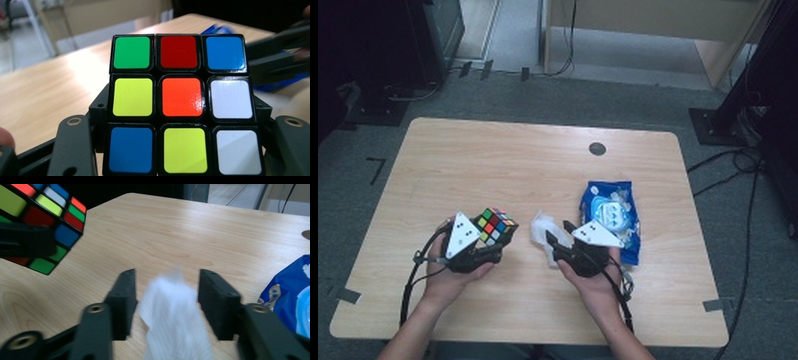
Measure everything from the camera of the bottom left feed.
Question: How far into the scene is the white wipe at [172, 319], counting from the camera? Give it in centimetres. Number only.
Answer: 17.9

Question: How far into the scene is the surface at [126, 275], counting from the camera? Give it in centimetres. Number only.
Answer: 9.4

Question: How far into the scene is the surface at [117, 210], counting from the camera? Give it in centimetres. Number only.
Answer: 46.5

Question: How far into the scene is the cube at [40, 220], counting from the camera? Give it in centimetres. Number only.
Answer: 11.5

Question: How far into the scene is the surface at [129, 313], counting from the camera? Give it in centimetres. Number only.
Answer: 7.9

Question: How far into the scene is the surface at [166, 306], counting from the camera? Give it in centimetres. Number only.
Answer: 19.2

